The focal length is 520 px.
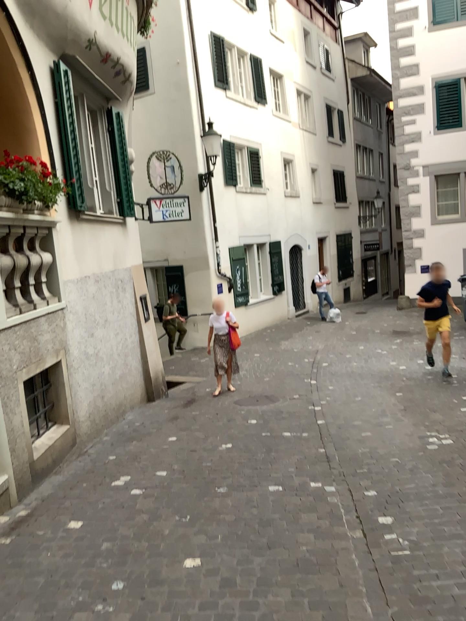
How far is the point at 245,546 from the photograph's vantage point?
3238mm

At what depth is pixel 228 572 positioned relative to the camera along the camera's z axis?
9.62 ft

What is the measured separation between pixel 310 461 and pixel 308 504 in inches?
37.5

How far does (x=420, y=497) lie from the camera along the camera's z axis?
12.4 feet

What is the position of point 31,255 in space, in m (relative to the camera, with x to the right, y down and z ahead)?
(-1.83, -0.49, 4.70)

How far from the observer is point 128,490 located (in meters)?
4.25

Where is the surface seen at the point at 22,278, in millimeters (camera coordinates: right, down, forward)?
(-1872, -262, 4586)

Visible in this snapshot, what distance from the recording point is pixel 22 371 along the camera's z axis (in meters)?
4.43

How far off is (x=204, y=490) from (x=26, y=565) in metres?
1.48

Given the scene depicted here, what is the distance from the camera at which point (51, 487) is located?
14.3ft

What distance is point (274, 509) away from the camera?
3768 millimetres

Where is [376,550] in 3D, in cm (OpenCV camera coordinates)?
(84, 144, 308)

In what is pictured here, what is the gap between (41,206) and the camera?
15.2 ft

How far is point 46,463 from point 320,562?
2907 mm

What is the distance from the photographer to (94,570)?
3.01m
